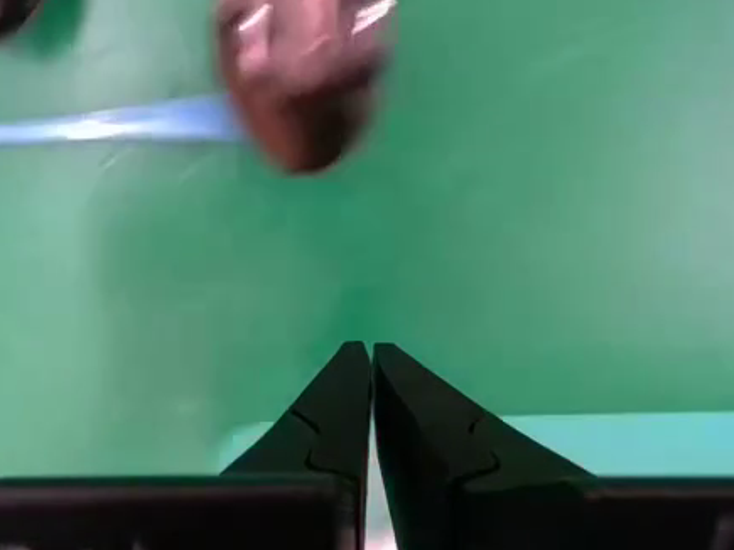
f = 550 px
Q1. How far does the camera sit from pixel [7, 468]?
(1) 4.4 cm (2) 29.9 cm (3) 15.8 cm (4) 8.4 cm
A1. (3)

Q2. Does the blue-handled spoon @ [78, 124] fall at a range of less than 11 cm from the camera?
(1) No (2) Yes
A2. (1)

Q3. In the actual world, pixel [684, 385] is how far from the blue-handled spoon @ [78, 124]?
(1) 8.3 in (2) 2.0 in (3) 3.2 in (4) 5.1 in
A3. (1)

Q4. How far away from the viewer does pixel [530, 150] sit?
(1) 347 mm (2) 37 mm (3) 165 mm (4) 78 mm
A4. (3)

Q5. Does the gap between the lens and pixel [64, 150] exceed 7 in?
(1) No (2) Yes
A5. (1)

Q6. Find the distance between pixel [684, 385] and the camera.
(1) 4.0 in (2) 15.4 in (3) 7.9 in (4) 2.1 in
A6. (3)

